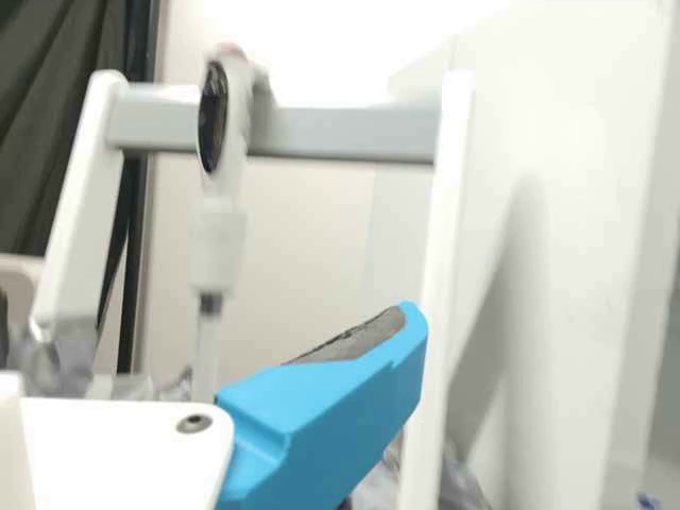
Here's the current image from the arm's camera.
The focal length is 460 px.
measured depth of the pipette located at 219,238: 301 millimetres
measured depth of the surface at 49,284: 323 millimetres
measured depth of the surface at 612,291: 264 millimetres
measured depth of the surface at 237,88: 312 millimetres
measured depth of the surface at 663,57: 247 millimetres
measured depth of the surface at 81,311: 339 millimetres
